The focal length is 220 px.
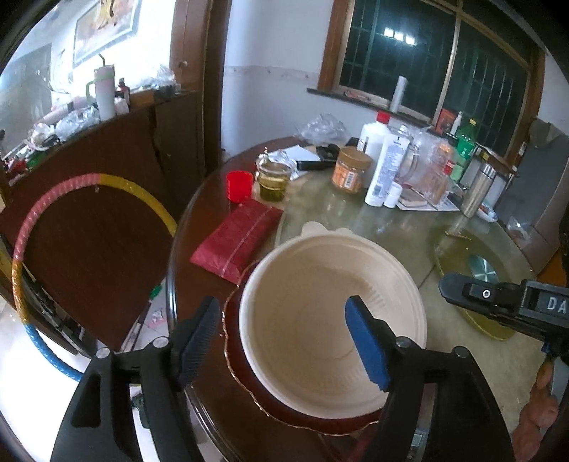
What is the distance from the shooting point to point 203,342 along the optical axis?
0.089 metres

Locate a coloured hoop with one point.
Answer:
(89, 181)

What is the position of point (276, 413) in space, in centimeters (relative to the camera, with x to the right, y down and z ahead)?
(-0.4, 12.2, 11.9)

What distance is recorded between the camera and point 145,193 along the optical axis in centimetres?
79.4

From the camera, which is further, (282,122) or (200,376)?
(282,122)

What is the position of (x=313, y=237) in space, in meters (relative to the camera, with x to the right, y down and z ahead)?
(0.025, -0.003, 0.175)

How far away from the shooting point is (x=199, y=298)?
268mm

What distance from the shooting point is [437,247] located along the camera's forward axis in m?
0.375

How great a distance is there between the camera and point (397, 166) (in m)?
0.370

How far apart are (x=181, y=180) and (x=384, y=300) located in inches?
54.78

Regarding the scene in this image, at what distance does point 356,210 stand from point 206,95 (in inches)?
57.29

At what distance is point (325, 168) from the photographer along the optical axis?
0.559 metres

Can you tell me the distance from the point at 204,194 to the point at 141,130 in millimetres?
758

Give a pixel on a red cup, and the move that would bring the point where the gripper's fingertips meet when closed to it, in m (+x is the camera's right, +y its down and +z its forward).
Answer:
[239, 184], offset (-0.082, -0.143, 0.279)

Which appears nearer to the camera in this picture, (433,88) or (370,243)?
(370,243)

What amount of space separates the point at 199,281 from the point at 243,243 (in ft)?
0.283

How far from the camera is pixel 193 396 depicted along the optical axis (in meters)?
0.180

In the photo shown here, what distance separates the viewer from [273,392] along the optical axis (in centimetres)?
10.6

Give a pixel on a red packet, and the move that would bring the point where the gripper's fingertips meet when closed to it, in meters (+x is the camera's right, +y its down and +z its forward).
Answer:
(238, 237), offset (-0.066, -0.039, 0.200)

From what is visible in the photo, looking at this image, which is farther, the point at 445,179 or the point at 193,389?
the point at 445,179
